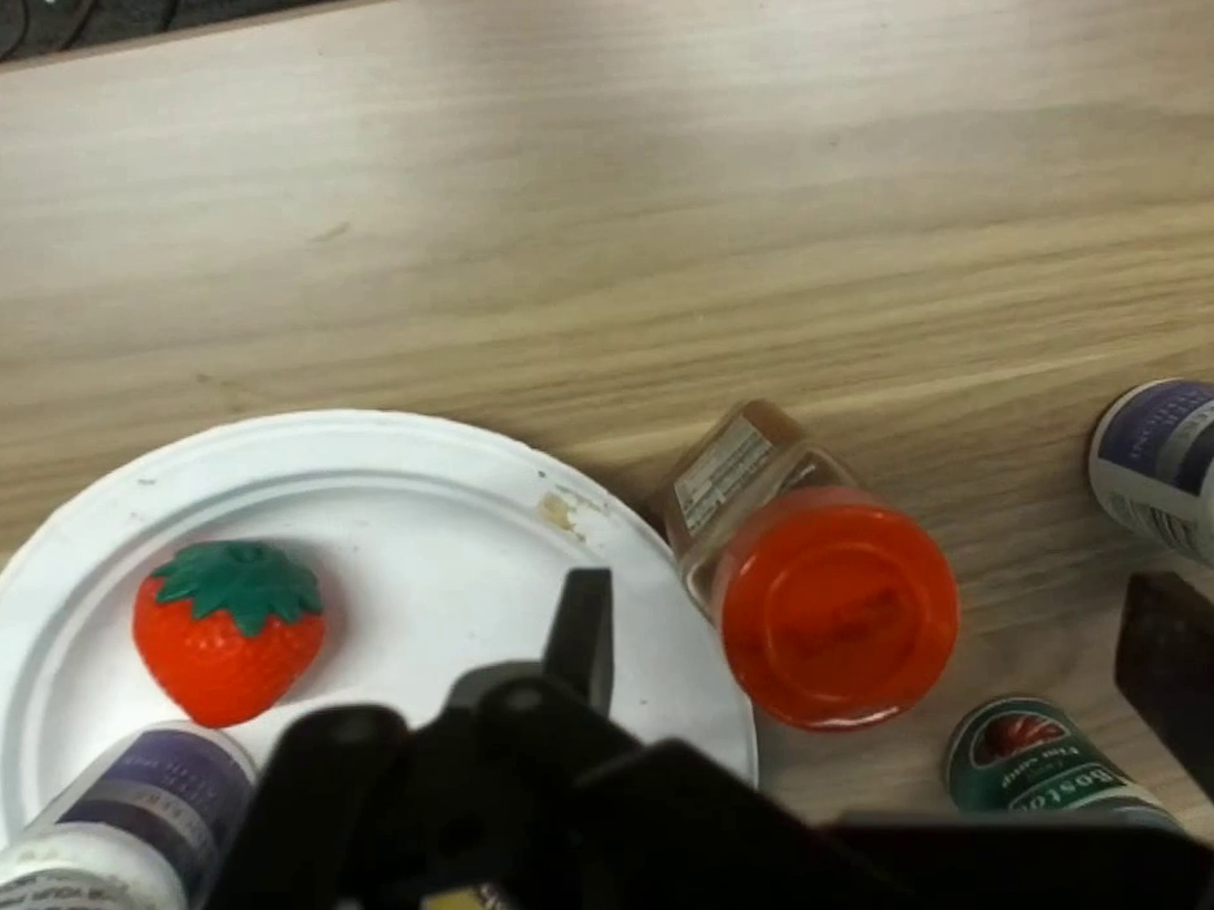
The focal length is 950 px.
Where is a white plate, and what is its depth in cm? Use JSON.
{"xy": [442, 520], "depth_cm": 26.2}
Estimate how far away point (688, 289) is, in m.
0.261
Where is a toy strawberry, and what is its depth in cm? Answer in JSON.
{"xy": [228, 611], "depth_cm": 22.5}
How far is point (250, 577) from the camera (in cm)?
23.2
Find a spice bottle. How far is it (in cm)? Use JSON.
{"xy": [816, 574], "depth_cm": 16.6}
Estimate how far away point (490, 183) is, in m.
0.251
